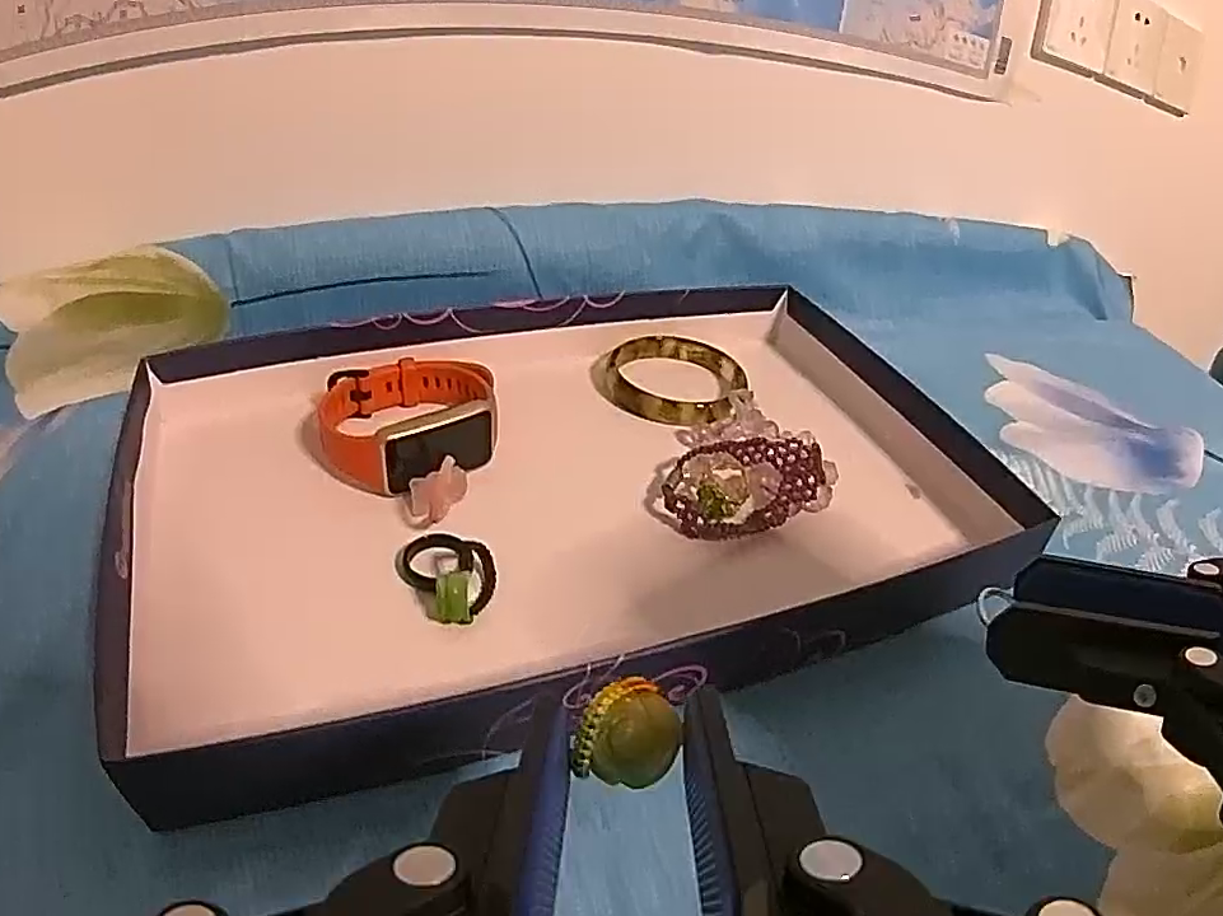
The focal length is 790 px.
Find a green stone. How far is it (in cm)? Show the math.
Pixel: (638, 742)
Edge pixels: (629, 786), (647, 692)
Size in pixels = sqrt((647 - 629)^2 + (786 - 692)^2) = 96 px
Actual size ≈ 1.5 cm
Distance = focal length * actual size / size in pixels = 790 * 1.5 / 96 = 12.3 cm
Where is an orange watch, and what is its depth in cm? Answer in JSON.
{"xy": [383, 461], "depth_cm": 24.5}
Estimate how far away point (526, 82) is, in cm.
34.0
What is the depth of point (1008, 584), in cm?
25.7
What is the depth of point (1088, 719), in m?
0.213
